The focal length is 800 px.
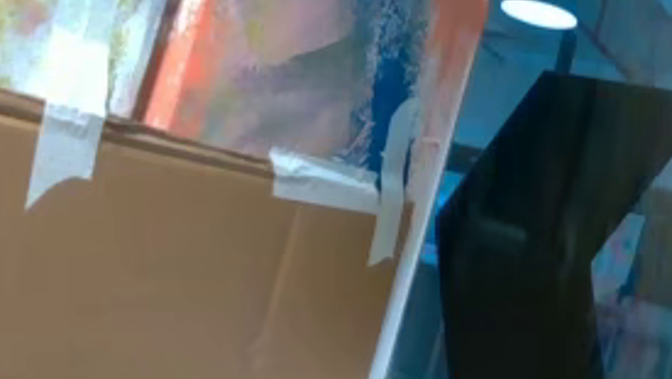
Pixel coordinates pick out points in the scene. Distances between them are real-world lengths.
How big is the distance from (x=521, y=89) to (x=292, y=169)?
34.3 centimetres

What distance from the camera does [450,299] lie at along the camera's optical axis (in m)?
0.978

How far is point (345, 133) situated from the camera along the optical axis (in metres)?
0.840

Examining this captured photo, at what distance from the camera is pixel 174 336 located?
703 millimetres

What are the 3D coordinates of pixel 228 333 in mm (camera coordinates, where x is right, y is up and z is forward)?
(-99, -133, 756)

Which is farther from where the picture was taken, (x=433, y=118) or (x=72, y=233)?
(x=433, y=118)

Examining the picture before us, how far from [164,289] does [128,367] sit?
6.9 cm

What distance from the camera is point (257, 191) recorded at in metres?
0.747

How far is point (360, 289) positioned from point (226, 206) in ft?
0.829

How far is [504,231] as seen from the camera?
3.125 feet

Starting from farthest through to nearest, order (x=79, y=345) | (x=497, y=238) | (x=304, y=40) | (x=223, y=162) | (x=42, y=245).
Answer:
1. (x=497, y=238)
2. (x=304, y=40)
3. (x=223, y=162)
4. (x=79, y=345)
5. (x=42, y=245)

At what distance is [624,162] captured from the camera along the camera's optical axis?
34.73 inches

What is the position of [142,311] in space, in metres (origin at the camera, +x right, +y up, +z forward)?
(-0.157, -0.099, 0.669)

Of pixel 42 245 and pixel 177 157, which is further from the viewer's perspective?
pixel 177 157

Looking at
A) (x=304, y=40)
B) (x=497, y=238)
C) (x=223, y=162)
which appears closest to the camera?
(x=223, y=162)

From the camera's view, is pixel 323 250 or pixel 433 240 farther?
pixel 433 240

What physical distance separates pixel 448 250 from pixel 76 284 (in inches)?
19.86

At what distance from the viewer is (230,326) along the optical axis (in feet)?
2.482

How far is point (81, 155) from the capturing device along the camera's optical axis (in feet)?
1.943

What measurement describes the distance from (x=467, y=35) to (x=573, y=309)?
0.358 metres

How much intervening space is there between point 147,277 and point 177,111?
138 millimetres

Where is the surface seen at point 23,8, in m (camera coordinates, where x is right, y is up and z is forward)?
(-0.208, 0.122, 0.538)

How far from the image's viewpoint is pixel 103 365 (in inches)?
25.60
